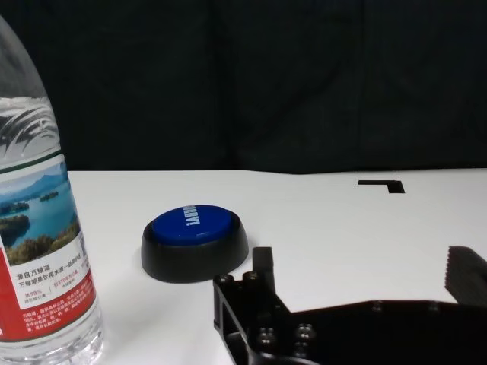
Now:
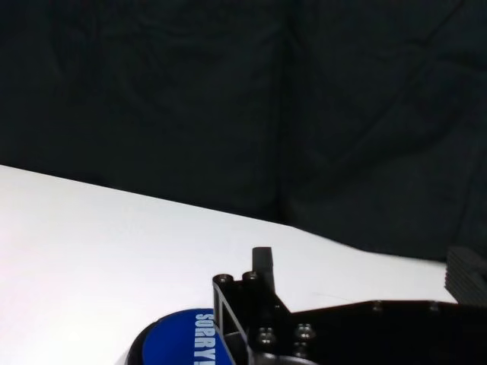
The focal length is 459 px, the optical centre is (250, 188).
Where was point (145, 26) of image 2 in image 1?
[104, 32]
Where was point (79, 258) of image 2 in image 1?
[87, 210]
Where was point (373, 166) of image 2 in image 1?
[293, 110]
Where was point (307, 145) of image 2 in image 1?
[244, 104]
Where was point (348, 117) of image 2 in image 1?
[269, 76]
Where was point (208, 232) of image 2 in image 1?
[181, 182]
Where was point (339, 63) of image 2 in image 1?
[255, 37]
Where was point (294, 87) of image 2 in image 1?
[226, 61]
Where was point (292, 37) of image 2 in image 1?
[218, 24]
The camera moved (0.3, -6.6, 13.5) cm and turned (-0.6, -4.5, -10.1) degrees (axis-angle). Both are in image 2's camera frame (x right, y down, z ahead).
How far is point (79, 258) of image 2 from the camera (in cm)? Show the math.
In image 1: (87, 210)
Lens distortion: small
With the camera's turn undone = (87, 210) rotated by (0.6, 4.5, 10.1) degrees = (126, 180)
Parallax in y = 180 − 258 = -78 px
Pixels from centre = 180 − 188 = -8 px
Depth = (focal length × move down − pixels from centre × move ahead) ÷ parallax = (459 × (-6.6) − (-8) × 13.5) ÷ (-78) = (-3029.4 − (-108)) ÷ (-78) = -2921.4 ÷ (-78) = 37.5 cm
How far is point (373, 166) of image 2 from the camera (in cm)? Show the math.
In image 1: (293, 110)
Lens distortion: small
With the camera's turn undone = (293, 110) rotated by (0.6, 4.5, 10.1) degrees = (343, 116)
Parallax in y = 116 − 166 = -50 px
Pixels from centre = 116 − 188 = -72 px
Depth = (focal length × move down − pixels from centre × move ahead) ÷ parallax = (459 × (-6.6) − (-72) × 13.5) ÷ (-50) = (-3029.4 − (-972)) ÷ (-50) = -2057.4 ÷ (-50) = 41.1 cm
